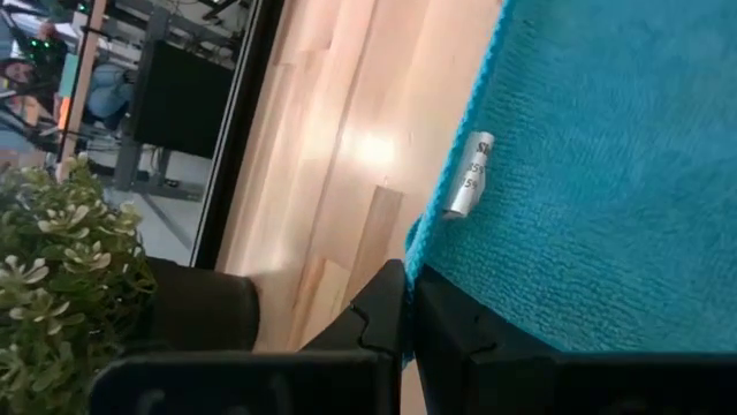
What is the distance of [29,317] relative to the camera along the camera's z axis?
6.23 inches

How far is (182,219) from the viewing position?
3031 mm

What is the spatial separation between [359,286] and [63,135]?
2.90 metres

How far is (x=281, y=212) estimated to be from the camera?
0.28 metres

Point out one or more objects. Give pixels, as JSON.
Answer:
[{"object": "small white tag", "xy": [471, 176]}]

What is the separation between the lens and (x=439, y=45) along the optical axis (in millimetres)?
194

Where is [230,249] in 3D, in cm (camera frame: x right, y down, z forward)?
(-12.8, 3.5, 33.7)

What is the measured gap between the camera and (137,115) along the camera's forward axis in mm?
2222

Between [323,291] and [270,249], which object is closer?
[323,291]

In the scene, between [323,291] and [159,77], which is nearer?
[323,291]

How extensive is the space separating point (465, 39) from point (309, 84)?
0.14 meters

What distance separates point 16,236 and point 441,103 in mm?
215

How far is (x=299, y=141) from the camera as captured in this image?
279 mm

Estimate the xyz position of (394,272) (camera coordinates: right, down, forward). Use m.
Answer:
(0.006, 0.016, 0.096)

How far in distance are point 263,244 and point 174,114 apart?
2423 mm

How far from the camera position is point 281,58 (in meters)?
0.32

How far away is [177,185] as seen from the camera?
285.3 cm

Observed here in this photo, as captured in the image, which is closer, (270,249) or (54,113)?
(270,249)
